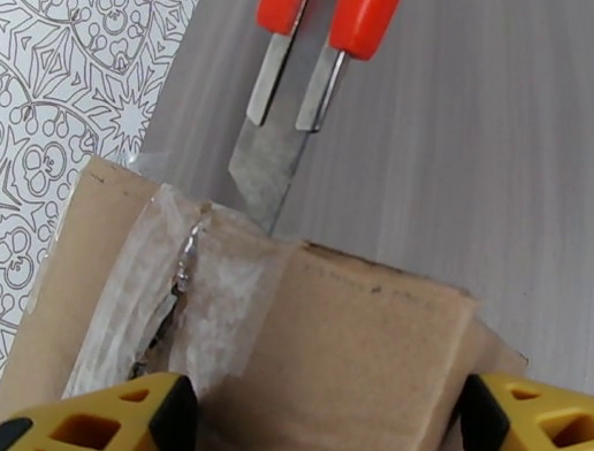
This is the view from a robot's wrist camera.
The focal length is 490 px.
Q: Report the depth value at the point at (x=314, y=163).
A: I'd say 313 millimeters.
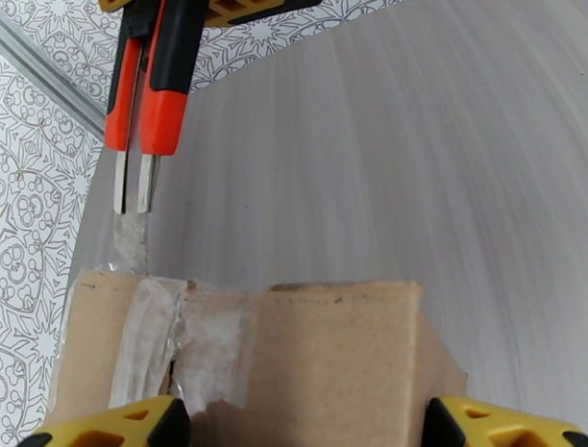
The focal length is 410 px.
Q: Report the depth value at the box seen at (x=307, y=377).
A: I'd say 86 millimeters.
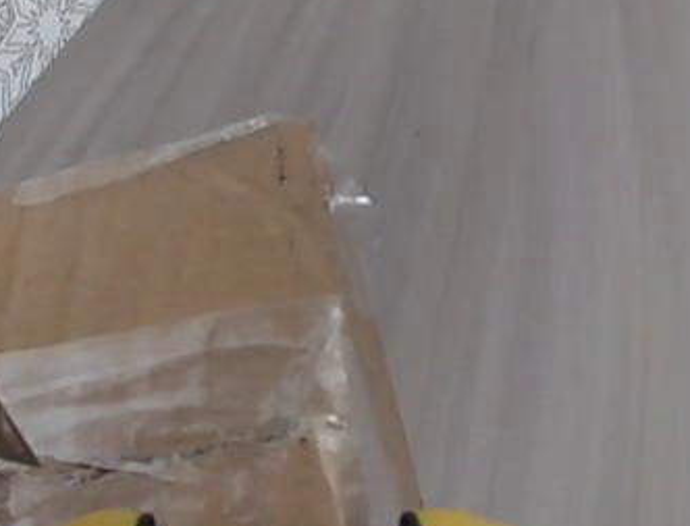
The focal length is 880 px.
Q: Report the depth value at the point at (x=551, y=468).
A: I'd say 287 millimeters.
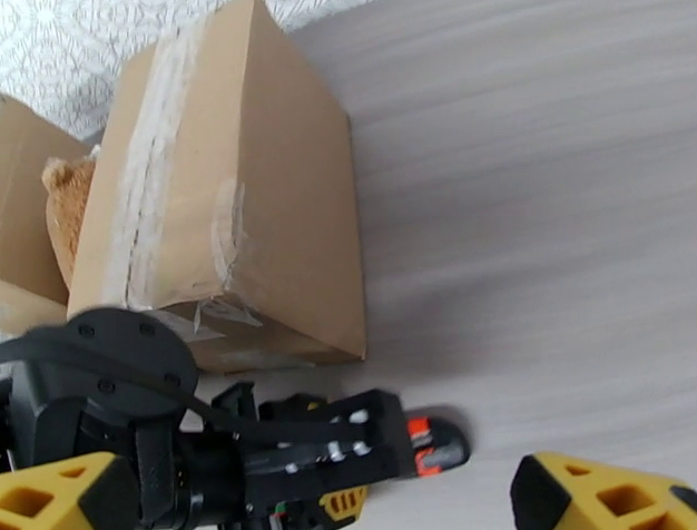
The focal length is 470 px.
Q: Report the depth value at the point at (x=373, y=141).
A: I'd say 397 millimeters.
